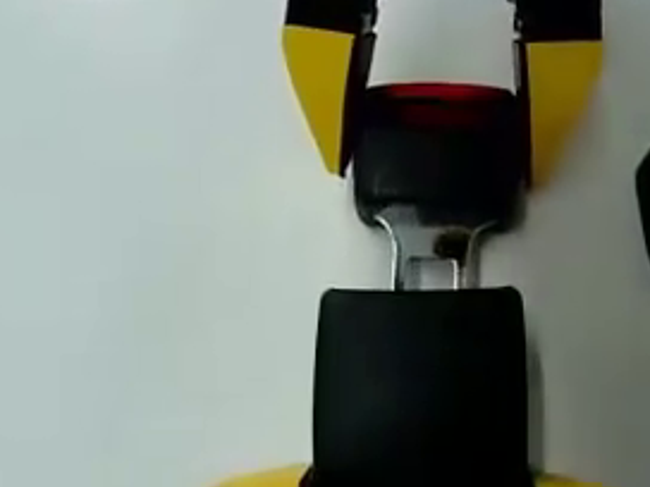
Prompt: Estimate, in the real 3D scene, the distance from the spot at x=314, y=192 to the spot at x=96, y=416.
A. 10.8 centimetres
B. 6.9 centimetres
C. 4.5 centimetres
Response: A.

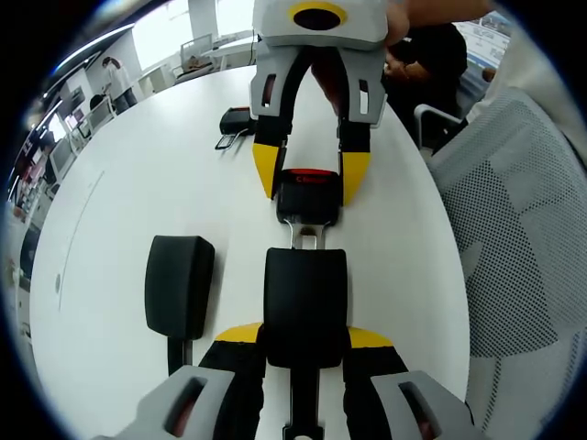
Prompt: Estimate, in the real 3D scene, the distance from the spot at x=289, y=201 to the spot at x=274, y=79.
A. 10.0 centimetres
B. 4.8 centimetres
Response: A.

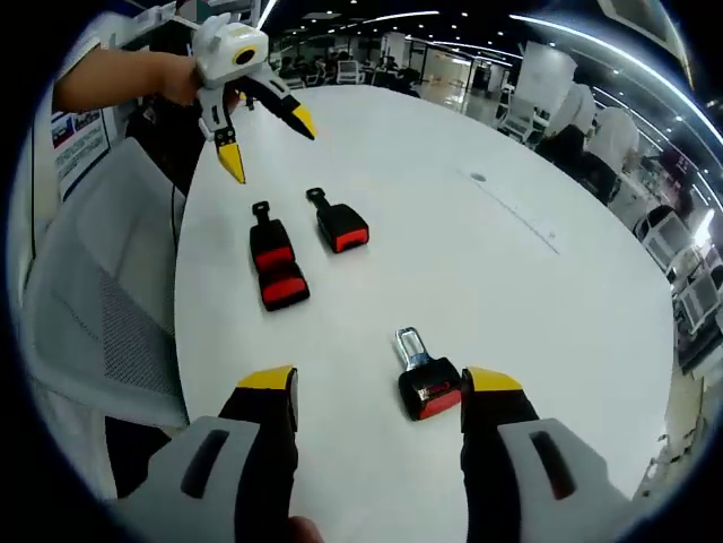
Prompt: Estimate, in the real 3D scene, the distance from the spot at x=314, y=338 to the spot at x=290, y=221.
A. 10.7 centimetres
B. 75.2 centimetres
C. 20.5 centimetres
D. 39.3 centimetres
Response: C.

